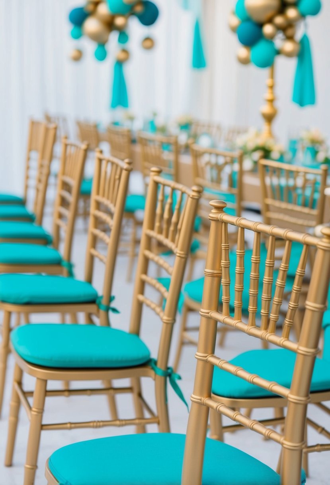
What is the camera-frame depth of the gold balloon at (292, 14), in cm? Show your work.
Opposite edges: (292, 6), (292, 22)
Real size parallel to the image plane ≈ 10.5 cm
Size in the image = 22 - 6 = 16 px
Focal length ≈ 650 px
Distance from the camera = focal length × real size / size in the image = 650 × 10.5 / 16 = 426.6 cm
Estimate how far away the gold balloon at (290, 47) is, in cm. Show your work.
Opposite edges: (280, 48), (299, 48)
Real size parallel to the image plane ≈ 12.5 cm
Size in the image = 299 - 280 = 19 px
Distance from the camera = focal length × real size / size in the image = 650 × 12.5 / 19 = 427.6 cm
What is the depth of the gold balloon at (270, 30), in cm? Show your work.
Opposite edges: (269, 22), (269, 39)
Real size parallel to the image plane ≈ 10.5 cm
Size in the image = 39 - 22 = 17 px
Distance from the camera = focal length × real size / size in the image = 650 × 10.5 / 17 = 401.5 cm
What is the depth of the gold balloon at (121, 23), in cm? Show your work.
Opposite edges: (120, 15), (120, 30)
Real size parallel to the image plane ≈ 12.7 cm
Size in the image = 30 - 15 = 15 px
Distance from the camera = focal length × real size / size in the image = 650 × 12.7 / 15 = 550.3 cm
